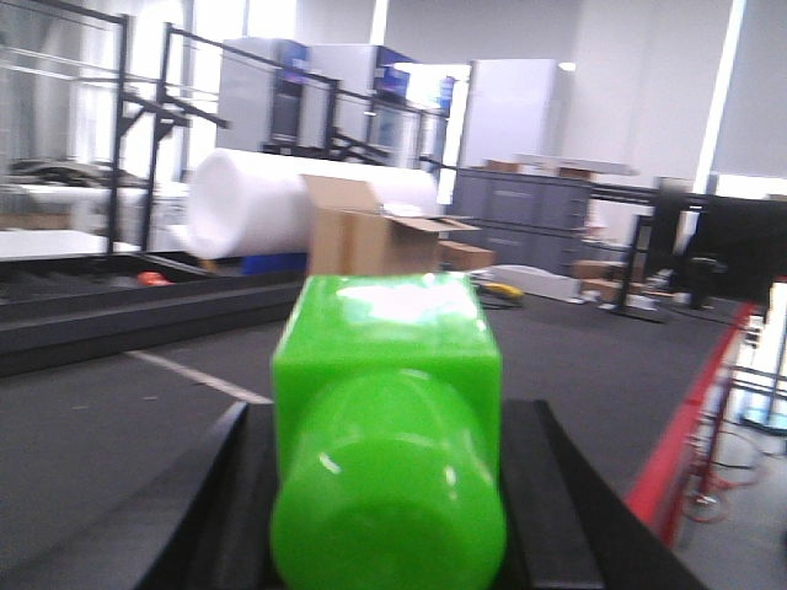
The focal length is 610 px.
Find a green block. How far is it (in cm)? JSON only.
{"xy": [387, 430], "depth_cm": 8.8}
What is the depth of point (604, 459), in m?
0.93
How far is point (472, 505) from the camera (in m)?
0.09
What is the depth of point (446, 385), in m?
0.10
